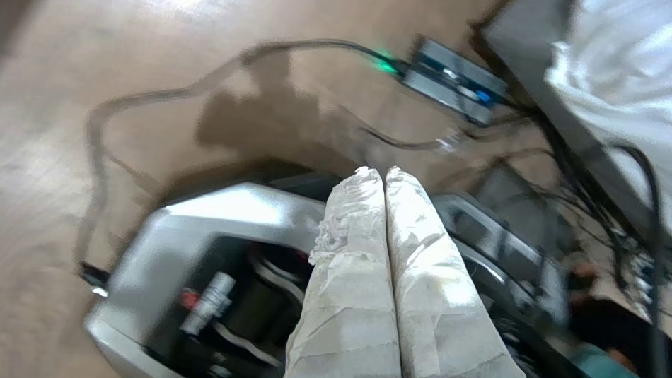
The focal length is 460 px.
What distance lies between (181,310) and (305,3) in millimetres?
592

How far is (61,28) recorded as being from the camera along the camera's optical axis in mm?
771

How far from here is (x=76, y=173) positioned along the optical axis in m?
0.861

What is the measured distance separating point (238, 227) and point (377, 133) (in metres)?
0.410

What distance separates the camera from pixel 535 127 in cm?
112.0

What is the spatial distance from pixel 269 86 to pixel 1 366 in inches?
33.19

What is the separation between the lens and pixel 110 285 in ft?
2.278

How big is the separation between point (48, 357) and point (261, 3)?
0.886 metres

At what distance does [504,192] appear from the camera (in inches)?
45.42

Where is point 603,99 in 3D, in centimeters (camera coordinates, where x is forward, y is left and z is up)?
(66.9, -39.6, 13.2)

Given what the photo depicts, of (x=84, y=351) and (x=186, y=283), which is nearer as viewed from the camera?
(x=186, y=283)

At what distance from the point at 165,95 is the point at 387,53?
1.434 ft

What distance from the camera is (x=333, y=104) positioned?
3.088 feet

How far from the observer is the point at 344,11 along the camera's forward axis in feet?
2.872

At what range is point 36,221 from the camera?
0.875 metres

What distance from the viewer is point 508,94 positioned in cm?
104.2

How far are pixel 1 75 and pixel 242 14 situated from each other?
1.375 feet

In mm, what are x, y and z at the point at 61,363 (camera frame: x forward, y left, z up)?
(1001, 620, -395)

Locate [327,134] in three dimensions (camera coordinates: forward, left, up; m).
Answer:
(0.961, 0.020, 0.113)

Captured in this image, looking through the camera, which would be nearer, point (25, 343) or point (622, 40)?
point (622, 40)

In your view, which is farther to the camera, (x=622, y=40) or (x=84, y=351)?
(x=84, y=351)
